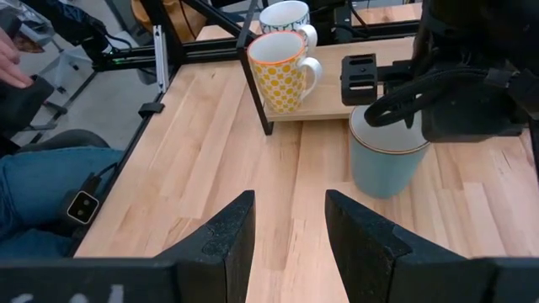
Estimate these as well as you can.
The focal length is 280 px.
Question: In a left-right flipped copy of this picture, which side would the white handle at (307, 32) be on relative to the teal mug at (388, 147), left or right?
Answer: right

Question: After mirroring the image left-to-right, which would appear higher, the blue-and-white patterned mug at (285, 16) or the teal mug at (388, 147)?
Answer: the blue-and-white patterned mug

Question: Is the horizontal gap from the teal mug at (388, 147) to the left edge bigger than half the image width?
Answer: yes

Question: Would the teal mug at (388, 147) need a longer hook than the white handle to pull it in to the camera?
Answer: no

